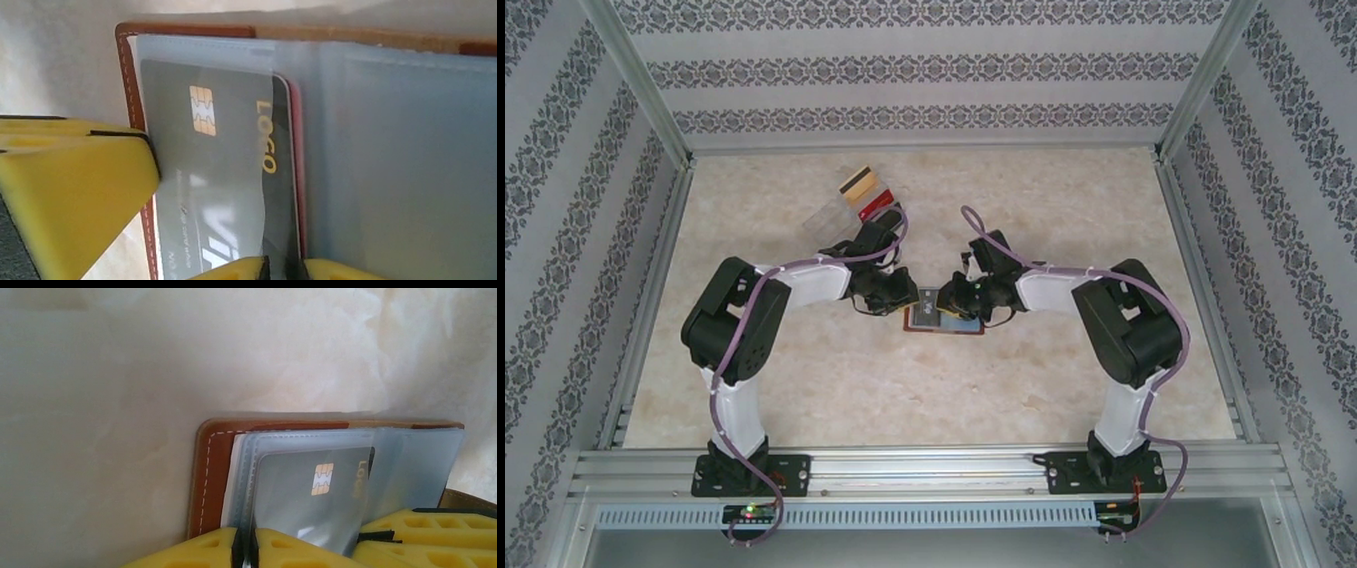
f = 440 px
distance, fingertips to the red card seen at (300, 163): 2.5 centimetres.
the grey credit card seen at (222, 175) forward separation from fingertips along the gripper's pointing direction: 2.5 centimetres.
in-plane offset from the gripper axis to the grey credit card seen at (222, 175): Left 1.6 centimetres, up 0.9 centimetres.
